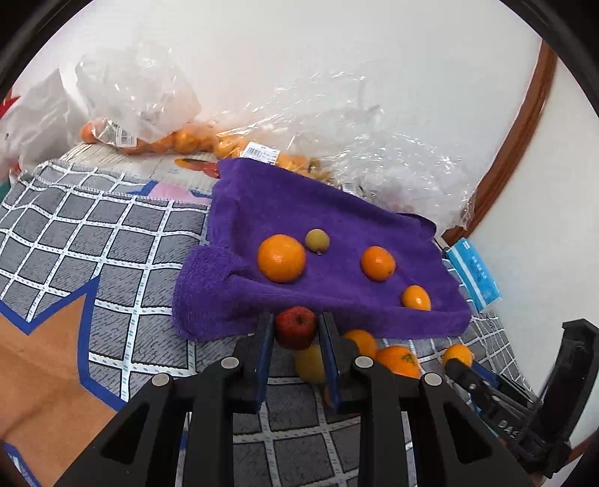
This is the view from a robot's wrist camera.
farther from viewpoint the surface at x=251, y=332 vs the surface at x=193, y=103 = surface at x=193, y=103
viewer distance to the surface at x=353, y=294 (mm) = 221
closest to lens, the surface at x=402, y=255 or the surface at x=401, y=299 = surface at x=401, y=299
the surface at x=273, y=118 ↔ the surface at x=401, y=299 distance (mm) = 321
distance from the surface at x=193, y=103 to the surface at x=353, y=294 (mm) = 313
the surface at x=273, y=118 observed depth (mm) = 317
